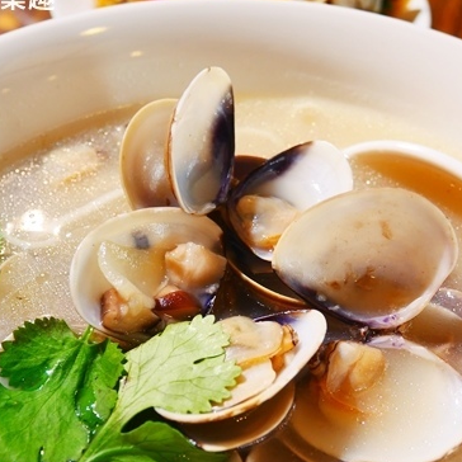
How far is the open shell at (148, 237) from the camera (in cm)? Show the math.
Edge pixels: (80, 316), (210, 219)
True span ≈ 4.2 cm
Apparent span = sqrt((210 - 80)^2 + (316 - 219)^2) = 162 px
Focal length ≈ 690 px
Distance from the camera = focal length * true span / apparent span = 690 * 4.2 / 162 = 17.9 cm
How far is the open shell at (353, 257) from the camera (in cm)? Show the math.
Edge pixels: (272, 257), (458, 257)
True span ≈ 4.6 cm
Apparent span = 458 - 272 = 186 px
Distance from the camera = focal length * true span / apparent span = 690 * 4.6 / 186 = 17.1 cm
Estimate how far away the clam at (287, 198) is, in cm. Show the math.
Edge pixels: (238, 237), (338, 149)
True span ≈ 3.8 cm
Apparent span = sqrt((338 - 238)^2 + (237 - 149)^2) = 133 px
Distance from the camera = focal length * true span / apparent span = 690 * 3.8 / 133 = 19.7 cm
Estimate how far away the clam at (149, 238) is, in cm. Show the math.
Edge pixels: (75, 307), (209, 218)
True span ≈ 4.2 cm
Apparent span = sqrt((209 - 75)^2 + (307 - 218)^2) = 161 px
Distance from the camera = focal length * true span / apparent span = 690 * 4.2 / 161 = 18.0 cm
